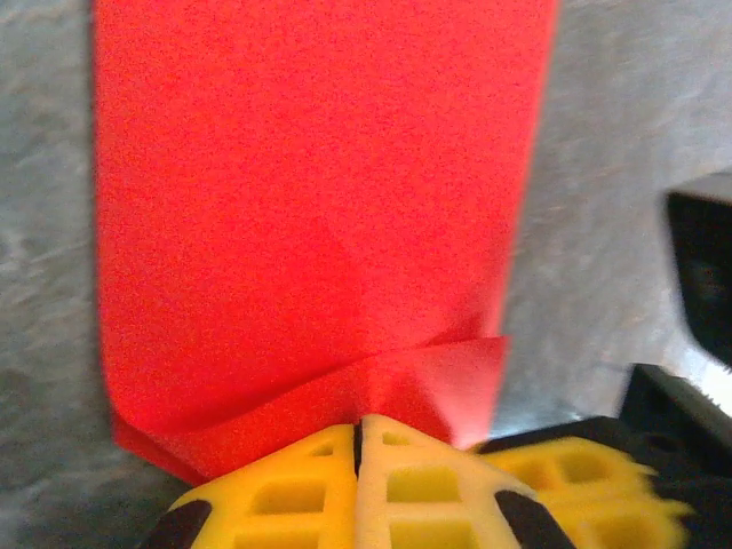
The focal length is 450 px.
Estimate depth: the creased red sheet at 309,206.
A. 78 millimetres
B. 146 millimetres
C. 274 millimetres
A
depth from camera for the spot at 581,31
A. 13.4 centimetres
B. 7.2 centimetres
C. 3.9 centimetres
A
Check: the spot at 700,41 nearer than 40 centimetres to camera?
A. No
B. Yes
B
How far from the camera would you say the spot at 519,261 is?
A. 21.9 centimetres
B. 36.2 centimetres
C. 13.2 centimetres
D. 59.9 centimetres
C
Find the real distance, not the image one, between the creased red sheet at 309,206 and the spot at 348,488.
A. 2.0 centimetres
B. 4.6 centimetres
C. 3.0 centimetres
B
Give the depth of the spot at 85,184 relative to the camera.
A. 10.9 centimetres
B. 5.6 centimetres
B
